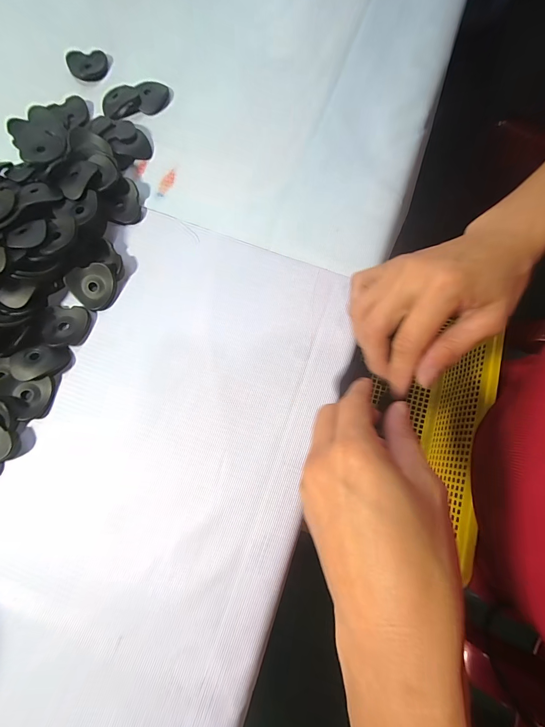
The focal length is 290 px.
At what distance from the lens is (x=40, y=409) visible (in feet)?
0.68

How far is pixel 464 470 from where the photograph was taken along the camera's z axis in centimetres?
31.4

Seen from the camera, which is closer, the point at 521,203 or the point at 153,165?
the point at 521,203

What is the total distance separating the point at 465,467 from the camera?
12.33 inches

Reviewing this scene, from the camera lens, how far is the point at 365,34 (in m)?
0.29

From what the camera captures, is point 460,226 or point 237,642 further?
point 460,226

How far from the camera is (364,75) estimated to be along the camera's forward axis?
27.6 cm

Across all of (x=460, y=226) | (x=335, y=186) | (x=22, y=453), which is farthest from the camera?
(x=460, y=226)

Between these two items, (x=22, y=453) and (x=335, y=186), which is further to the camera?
(x=335, y=186)

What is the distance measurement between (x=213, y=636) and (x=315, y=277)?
0.26m

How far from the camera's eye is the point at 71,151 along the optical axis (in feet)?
0.77

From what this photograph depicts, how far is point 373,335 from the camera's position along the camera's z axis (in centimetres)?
18.9

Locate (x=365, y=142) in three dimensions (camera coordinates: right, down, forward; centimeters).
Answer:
(8.3, -19.9, 26.0)

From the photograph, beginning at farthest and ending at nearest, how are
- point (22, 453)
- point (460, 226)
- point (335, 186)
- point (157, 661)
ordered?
point (460, 226), point (335, 186), point (22, 453), point (157, 661)

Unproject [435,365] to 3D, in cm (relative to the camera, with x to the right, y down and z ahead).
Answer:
(10.2, 0.1, 18.0)

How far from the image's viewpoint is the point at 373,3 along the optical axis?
0.973 ft

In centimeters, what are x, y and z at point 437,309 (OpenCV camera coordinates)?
(9.6, -3.1, 16.8)

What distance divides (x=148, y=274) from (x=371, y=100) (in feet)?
0.86

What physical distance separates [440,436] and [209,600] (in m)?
0.33

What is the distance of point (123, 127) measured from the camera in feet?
0.82

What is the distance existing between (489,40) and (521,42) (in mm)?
52

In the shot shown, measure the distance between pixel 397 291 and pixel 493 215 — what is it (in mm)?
97

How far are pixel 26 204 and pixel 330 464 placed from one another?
28.2 cm
